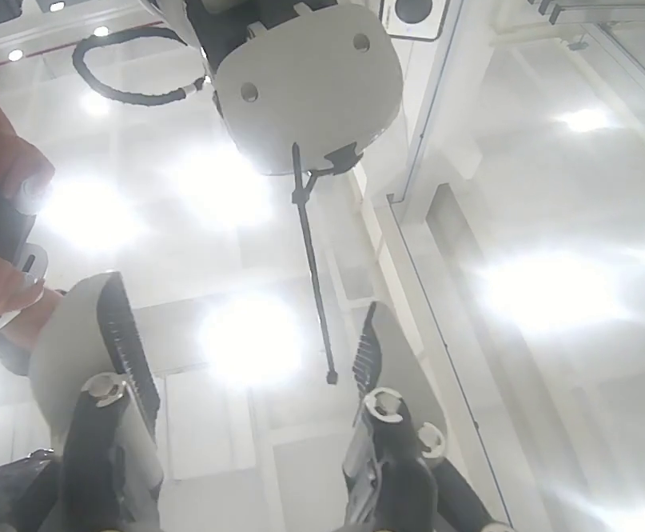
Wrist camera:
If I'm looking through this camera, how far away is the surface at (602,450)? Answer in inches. ~155.4 inches.
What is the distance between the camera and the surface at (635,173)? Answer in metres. ~4.277 metres.
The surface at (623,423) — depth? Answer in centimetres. ~389.6 centimetres.
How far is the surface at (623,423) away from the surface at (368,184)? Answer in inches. ~154.1 inches.
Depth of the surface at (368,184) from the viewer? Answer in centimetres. ~567.9 centimetres.
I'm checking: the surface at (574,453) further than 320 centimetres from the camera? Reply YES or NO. YES.
